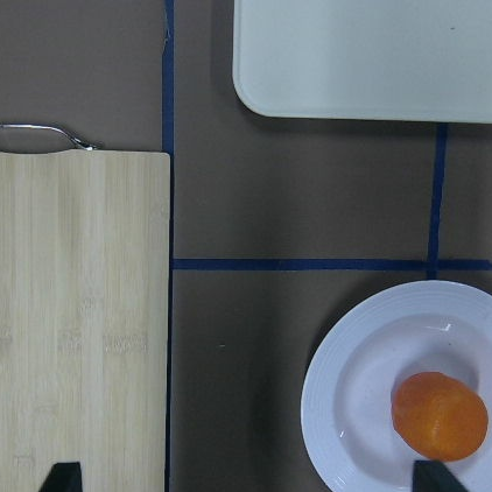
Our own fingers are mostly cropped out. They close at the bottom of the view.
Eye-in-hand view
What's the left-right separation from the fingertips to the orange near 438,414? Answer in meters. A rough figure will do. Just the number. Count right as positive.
+0.18
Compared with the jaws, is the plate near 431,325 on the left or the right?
right
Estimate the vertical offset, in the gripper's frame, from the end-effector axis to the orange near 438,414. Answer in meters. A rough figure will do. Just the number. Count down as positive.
+0.08
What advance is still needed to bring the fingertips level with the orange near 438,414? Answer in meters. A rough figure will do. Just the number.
0.27
